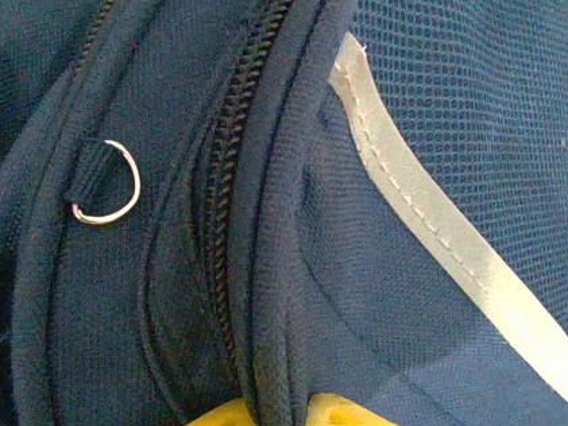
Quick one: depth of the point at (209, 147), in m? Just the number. 0.085
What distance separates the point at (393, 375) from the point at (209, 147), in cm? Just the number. 6.8
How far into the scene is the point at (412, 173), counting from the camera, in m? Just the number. 0.116
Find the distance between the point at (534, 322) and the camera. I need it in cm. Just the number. 15.1
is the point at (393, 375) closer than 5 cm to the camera nope
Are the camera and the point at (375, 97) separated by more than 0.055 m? yep
